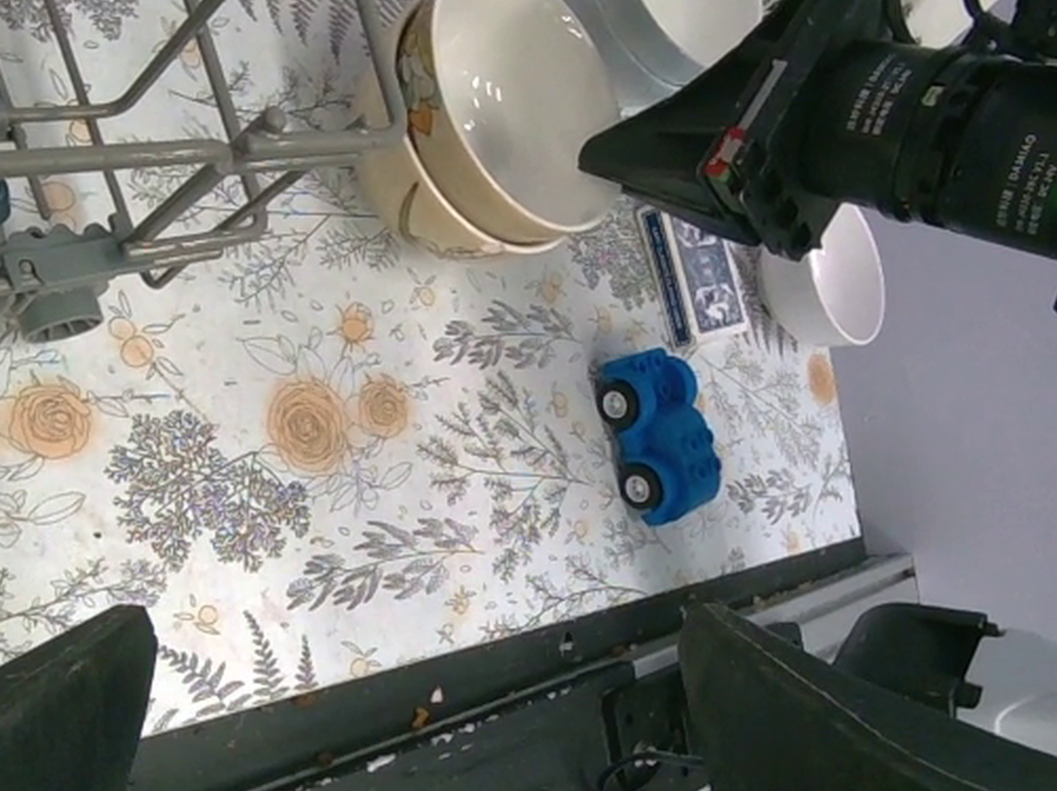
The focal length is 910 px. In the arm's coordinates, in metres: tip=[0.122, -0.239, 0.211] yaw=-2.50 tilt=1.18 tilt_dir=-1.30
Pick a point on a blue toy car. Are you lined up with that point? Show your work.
Blue toy car: at (669, 467)
Where the gripper would land if lowered straight down: (24, 630)
Gap right in the picture: about 0.320 m
Gap up in the picture: about 0.092 m
Picture right, in the arm's axes = (cos(yaw), sin(yaw)) = (cos(-2.50), sin(-2.50)) = (-0.801, -0.598)
Picture up, in the arm's axes = (-sin(yaw), cos(yaw)) = (0.598, -0.801)
Move = gap right * picture right + gap up * picture up = 0.320 * (-0.801, -0.598) + 0.092 * (0.598, -0.801) = (-0.201, -0.265) m
Goal = tip + move = (0.122, -0.239) + (-0.201, -0.265) = (-0.079, -0.504) m
Distance to move = sqrt((-0.201)^2 + (-0.265)^2) = 0.333 m
Lined up (within 0.02 m)? 0.333 >= 0.02, so no
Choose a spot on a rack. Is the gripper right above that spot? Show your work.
Rack: at (30, 273)
Where the gripper would land if lowered straight down: (24, 630)
Gap right in the picture: about -0.031 m
Gap up in the picture: about 0.088 m
Picture right, in the arm's axes = (cos(yaw), sin(yaw)) = (cos(-2.50), sin(-2.50)) = (-0.801, -0.598)
Picture up, in the arm's axes = (-sin(yaw), cos(yaw)) = (0.598, -0.801)
Move = gap right * picture right + gap up * picture up = -0.031 * (-0.801, -0.598) + 0.088 * (0.598, -0.801) = (0.077, -0.052) m
Goal = tip + move = (0.122, -0.239) + (0.077, -0.052) = (0.199, -0.291) m
Distance to move = sqrt(0.077^2 + (-0.052)^2) = 0.093 m
Lined up (within 0.02 m)? 0.093 >= 0.02, so no
